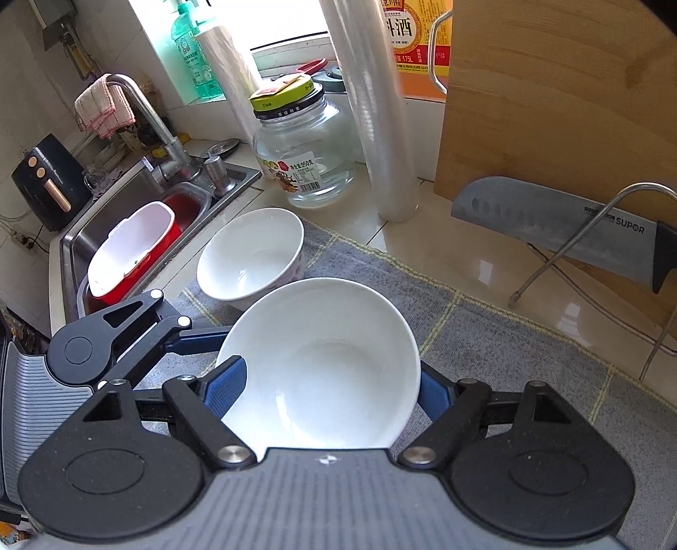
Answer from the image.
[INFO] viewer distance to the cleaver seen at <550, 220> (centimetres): 17.7
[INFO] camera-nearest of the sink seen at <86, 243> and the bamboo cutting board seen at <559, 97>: bamboo cutting board
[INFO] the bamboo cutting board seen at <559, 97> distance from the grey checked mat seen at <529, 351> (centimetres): 18.7
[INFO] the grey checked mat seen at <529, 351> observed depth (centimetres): 20.5
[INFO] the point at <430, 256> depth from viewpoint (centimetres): 28.7
